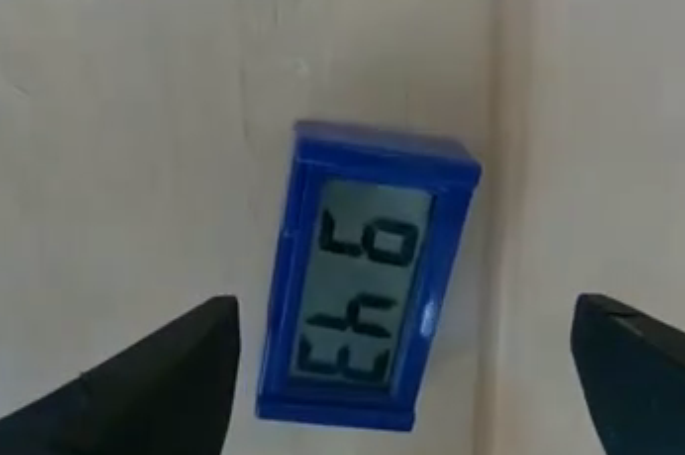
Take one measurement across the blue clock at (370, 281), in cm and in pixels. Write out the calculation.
Real size ≈ 3.3 cm
Edge pixels: (273, 266), (443, 293)
Size in the image = √((443 - 273)² + (293 - 266)²) = 172 px
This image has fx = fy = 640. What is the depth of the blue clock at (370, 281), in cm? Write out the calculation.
Distance = focal length × real size / size in the image = 640 × 3.3 / 172 = 12.3 cm
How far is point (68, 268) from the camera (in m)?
0.14
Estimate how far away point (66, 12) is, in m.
0.12
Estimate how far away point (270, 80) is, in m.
0.12
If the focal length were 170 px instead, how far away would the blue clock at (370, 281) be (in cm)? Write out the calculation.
Distance = focal length × real size / size in the image = 170 × 3.3 / 172 = 3.3 cm
